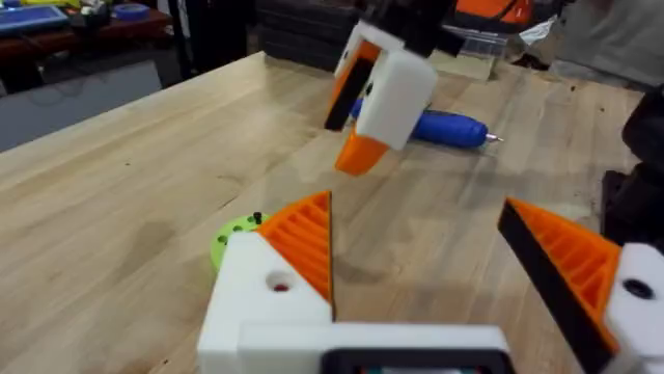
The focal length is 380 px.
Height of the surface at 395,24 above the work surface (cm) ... 22.6
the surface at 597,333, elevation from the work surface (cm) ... 21.8
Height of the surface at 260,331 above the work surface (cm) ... 22.1
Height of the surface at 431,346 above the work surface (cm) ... 22.7
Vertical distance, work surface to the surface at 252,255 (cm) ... 21.6
